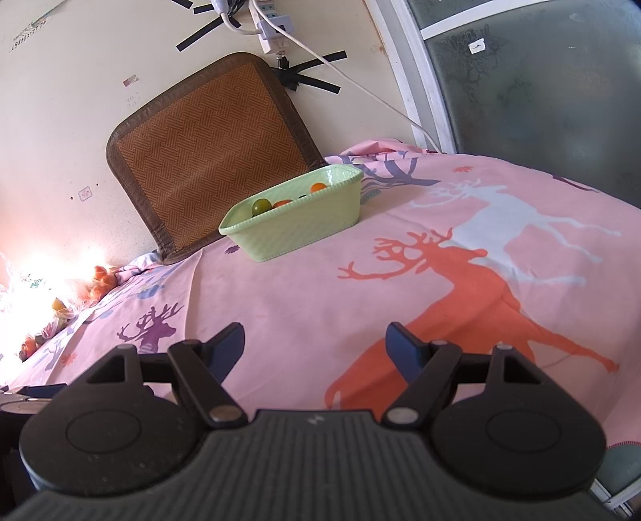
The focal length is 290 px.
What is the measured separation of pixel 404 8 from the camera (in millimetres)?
426

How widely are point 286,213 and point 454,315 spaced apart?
191mm

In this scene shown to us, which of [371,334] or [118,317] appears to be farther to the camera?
[118,317]

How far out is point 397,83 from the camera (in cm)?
59.9

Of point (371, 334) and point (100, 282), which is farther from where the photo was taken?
point (100, 282)

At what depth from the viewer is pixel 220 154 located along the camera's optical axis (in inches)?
21.43

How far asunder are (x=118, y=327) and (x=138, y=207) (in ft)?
1.022

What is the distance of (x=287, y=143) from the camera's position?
1.851 feet

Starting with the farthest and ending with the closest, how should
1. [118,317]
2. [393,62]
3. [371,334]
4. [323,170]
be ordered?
[393,62]
[323,170]
[118,317]
[371,334]

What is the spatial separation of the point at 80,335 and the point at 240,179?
16.24 inches

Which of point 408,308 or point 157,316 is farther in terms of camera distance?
point 157,316

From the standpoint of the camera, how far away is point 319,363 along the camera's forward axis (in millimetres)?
175

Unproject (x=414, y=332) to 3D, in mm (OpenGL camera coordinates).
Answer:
(61, -45, -168)

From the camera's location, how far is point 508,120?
39.6 centimetres

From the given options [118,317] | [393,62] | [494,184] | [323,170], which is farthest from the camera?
[393,62]

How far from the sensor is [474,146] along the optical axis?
0.515 meters

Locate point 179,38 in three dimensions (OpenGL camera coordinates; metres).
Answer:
(-0.275, 0.449, -0.449)

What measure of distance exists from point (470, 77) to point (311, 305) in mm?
497

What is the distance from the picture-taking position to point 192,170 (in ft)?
1.776

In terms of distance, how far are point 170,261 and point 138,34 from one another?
49.7 centimetres

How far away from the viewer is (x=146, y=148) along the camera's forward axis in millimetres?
501

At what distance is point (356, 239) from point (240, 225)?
118 millimetres

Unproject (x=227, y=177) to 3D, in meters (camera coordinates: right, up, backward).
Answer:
(-0.169, 0.155, -0.560)
